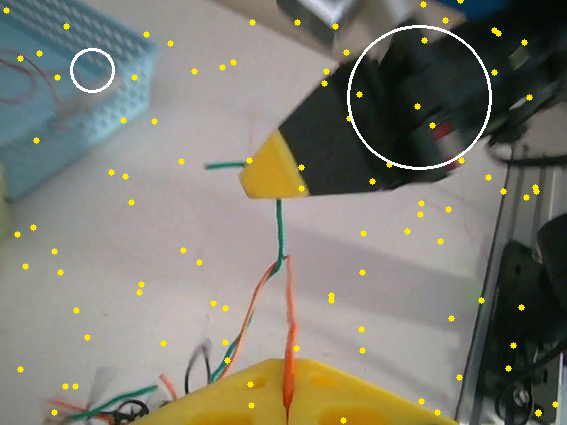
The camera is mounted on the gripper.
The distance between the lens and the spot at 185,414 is 69mm.
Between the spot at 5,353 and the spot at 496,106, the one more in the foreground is the spot at 496,106.
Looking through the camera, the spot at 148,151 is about 474mm away.
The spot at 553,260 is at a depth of 360mm.
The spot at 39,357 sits 324mm from the camera.
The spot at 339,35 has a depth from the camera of 226mm.
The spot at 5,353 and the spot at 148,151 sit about 237mm from each other.
